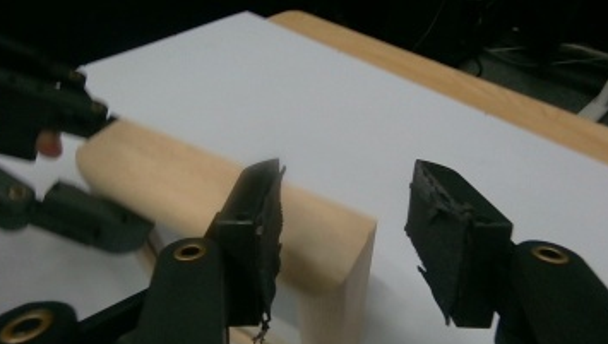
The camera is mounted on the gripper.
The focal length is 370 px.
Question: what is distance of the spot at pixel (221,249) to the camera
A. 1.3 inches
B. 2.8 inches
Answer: B. 2.8 inches

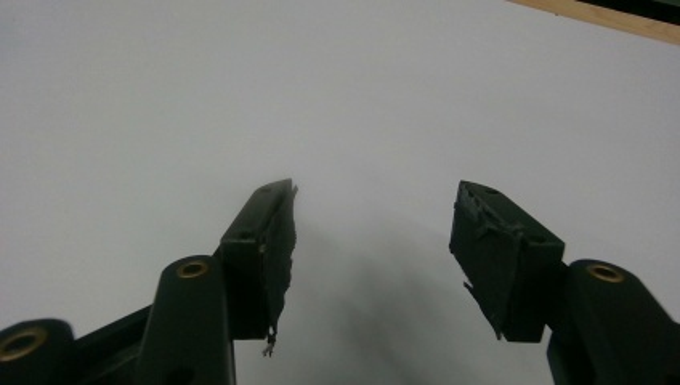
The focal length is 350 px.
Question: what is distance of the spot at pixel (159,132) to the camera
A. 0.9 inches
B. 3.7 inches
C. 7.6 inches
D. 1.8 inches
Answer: C. 7.6 inches

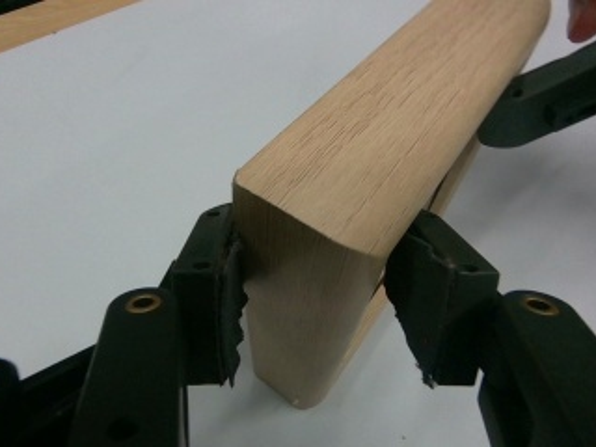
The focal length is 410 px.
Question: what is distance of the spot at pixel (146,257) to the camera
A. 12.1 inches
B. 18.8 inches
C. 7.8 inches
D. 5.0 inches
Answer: C. 7.8 inches

